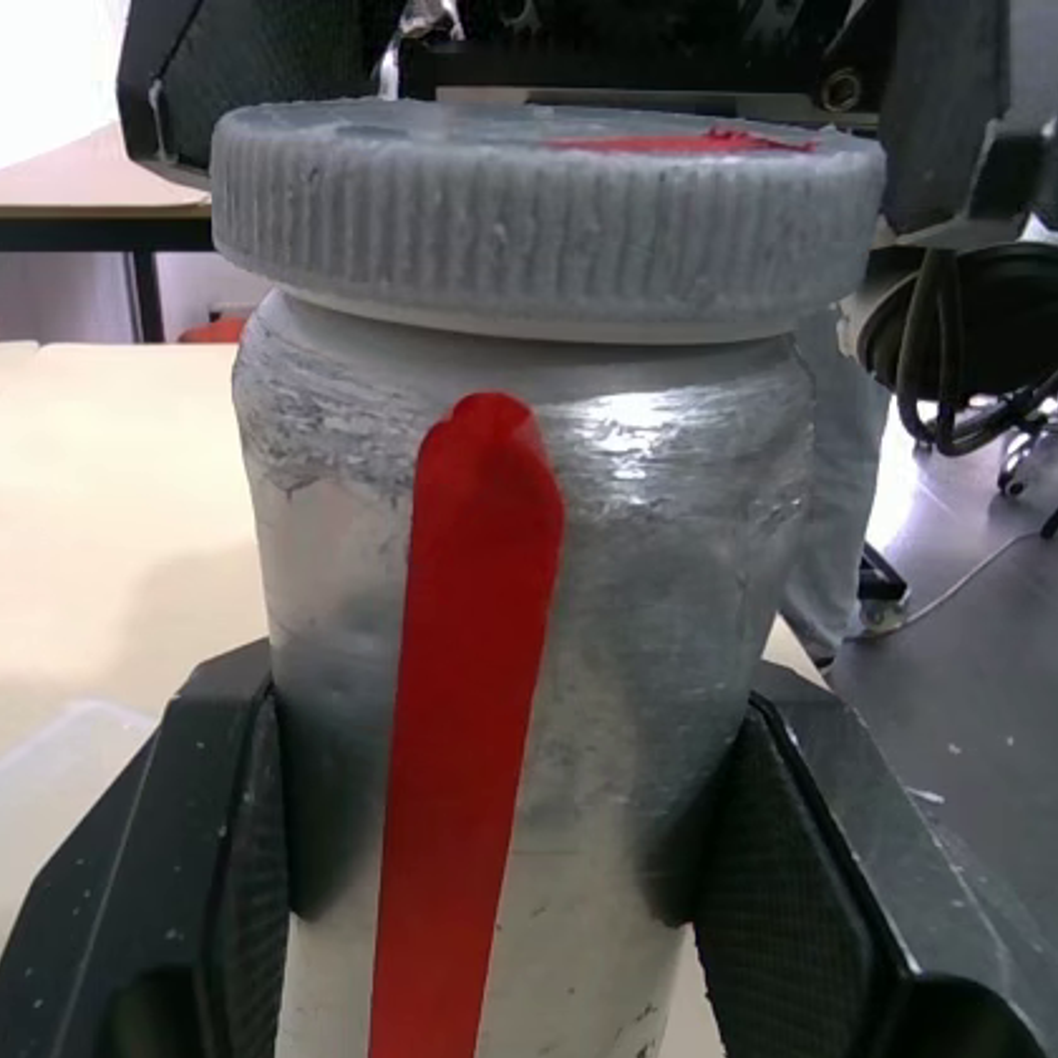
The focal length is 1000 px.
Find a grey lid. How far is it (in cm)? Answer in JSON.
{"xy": [505, 220], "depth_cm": 5.9}
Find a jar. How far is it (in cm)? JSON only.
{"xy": [610, 270], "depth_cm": 5.9}
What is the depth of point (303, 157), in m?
0.062
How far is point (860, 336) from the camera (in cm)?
34.7
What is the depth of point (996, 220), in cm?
8.2
